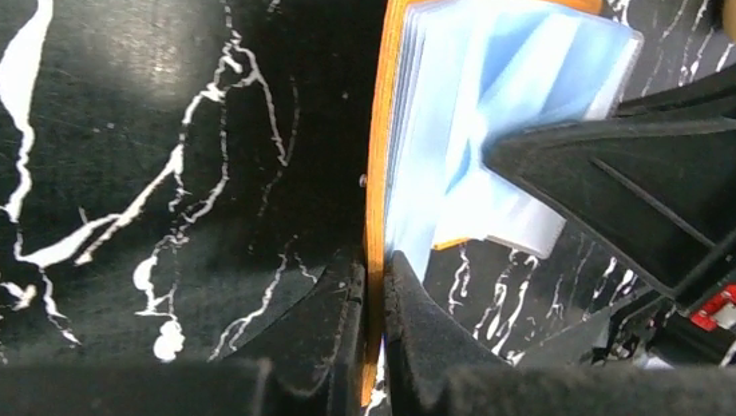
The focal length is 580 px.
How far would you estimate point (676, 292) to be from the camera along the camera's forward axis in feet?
0.637

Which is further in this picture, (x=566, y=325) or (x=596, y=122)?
(x=566, y=325)

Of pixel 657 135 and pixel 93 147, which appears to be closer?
pixel 93 147

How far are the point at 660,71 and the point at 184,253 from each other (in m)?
0.262

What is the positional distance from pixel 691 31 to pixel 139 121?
29.1 centimetres

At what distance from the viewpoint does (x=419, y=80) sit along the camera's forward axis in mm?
144

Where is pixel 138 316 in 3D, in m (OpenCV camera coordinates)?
(-0.062, 0.029, 0.158)

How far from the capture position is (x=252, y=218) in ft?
0.550

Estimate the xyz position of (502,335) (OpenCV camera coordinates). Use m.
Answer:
(0.074, 0.069, 0.316)

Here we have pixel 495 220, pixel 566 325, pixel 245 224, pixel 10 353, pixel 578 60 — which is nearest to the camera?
pixel 10 353

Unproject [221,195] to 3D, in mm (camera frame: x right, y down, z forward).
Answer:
(-39, -3, 157)

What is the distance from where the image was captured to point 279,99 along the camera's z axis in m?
0.154

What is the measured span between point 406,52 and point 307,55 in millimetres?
30

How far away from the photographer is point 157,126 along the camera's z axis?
0.447 feet

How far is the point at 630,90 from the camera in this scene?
11.24 inches

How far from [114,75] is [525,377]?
118 mm

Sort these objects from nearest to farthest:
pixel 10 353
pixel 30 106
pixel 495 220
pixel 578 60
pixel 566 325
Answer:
1. pixel 30 106
2. pixel 10 353
3. pixel 578 60
4. pixel 495 220
5. pixel 566 325

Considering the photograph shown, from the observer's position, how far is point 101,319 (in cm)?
15.1

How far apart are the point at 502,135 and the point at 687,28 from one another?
0.554ft

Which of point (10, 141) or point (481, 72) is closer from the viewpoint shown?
point (10, 141)

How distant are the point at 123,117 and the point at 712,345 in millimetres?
486

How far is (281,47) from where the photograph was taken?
0.148m

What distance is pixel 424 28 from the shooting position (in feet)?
0.450
